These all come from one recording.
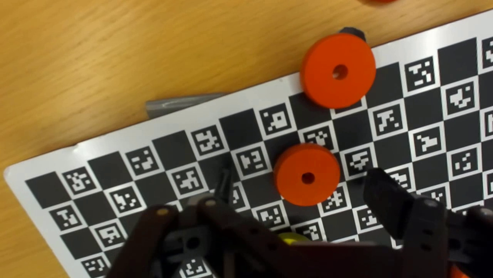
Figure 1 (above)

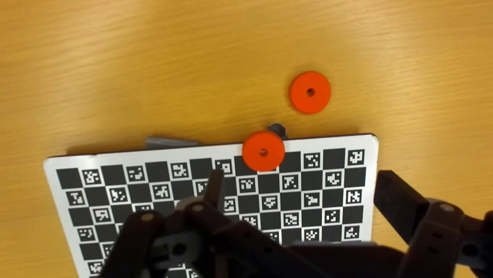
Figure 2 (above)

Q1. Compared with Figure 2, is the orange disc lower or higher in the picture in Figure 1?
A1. lower

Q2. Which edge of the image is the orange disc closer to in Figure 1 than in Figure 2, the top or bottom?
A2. bottom

